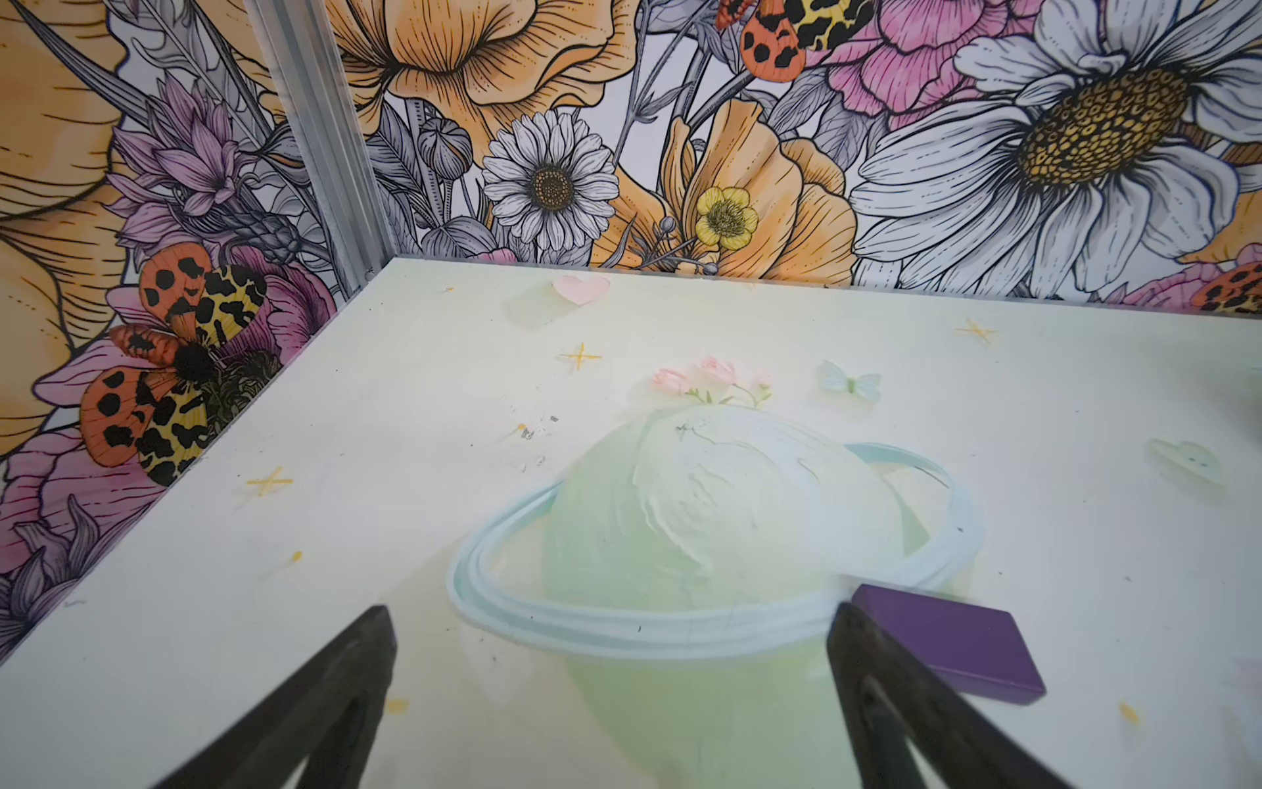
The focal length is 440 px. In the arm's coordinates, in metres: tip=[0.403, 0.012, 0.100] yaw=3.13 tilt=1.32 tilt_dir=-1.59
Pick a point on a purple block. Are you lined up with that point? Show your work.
Purple block: at (957, 649)
Where the gripper would land if lowered vertically: (609, 747)
Offset right in the image ≈ 0.139 m
Offset up in the image ≈ 0.029 m
Image right, in the arm's axes = (cos(yaw), sin(yaw)) = (cos(3.13), sin(3.13)) = (-1.000, 0.012)
Image up, in the arm's axes = (-sin(yaw), cos(yaw)) = (-0.012, -1.000)
Move = offset right · image right + offset up · image up = 0.139 · (-1.000, 0.012) + 0.029 · (-0.012, -1.000) = (-0.139, -0.027) m
New position = tip + move = (0.403, 0.012) + (-0.139, -0.027) = (0.264, -0.015) m
Length of the move = √((-0.139)² + (-0.027)²) = 0.142 m
Lined up (within 0.02 m)? 0.142 ≥ 0.02, so no
